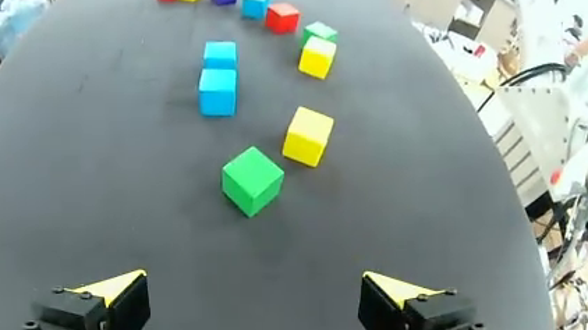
If the two objects were slid sideways until they lined up along the camera's line of sight, which would be blocked from view, the red cube at 282,20 or the green cube at 250,177?
the red cube
If the photo is revealed on screen with a downward wipe, which of the green cube at 250,177 or the blue cube at 216,82 shows up first?
the blue cube
To approach the yellow cube at 310,131 from the side away from the blue cube at 216,82, do I come in from the right or left, in the camera view?
right
Seen by the camera, which item is not farther left, the yellow cube at 310,131 or the blue cube at 216,82?
the yellow cube
